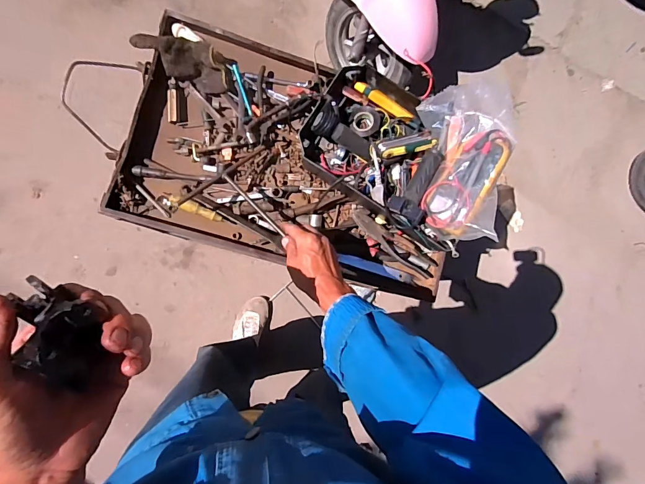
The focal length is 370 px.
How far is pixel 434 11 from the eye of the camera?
3.452 ft

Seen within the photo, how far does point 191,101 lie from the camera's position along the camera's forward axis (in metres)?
0.712

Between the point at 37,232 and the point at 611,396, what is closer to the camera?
the point at 37,232

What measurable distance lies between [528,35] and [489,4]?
0.640 ft

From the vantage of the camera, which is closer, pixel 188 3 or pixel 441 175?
pixel 441 175

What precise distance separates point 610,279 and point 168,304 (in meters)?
1.709

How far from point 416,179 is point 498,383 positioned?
1235mm

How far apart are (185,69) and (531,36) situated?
1421mm

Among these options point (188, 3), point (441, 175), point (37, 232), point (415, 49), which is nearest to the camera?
point (441, 175)

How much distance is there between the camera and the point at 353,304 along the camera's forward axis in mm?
475

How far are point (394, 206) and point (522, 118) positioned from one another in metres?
1.155

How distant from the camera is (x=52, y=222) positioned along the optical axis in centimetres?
125.4

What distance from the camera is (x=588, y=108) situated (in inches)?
58.15

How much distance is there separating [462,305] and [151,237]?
3.855 feet

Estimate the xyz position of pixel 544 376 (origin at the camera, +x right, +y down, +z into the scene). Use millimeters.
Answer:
(864, 523, 1434)

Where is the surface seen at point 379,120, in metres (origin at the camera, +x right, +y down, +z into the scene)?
(0.106, -0.227, 0.686)

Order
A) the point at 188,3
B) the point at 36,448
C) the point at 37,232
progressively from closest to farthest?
1. the point at 36,448
2. the point at 37,232
3. the point at 188,3

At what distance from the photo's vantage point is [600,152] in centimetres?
150.6

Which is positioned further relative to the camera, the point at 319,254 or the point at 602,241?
the point at 602,241

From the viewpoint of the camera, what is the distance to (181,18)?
690mm

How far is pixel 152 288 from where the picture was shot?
1.331 meters

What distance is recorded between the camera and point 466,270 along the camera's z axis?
1414mm

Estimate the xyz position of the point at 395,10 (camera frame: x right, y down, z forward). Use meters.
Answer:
(0.208, -0.659, 1.050)
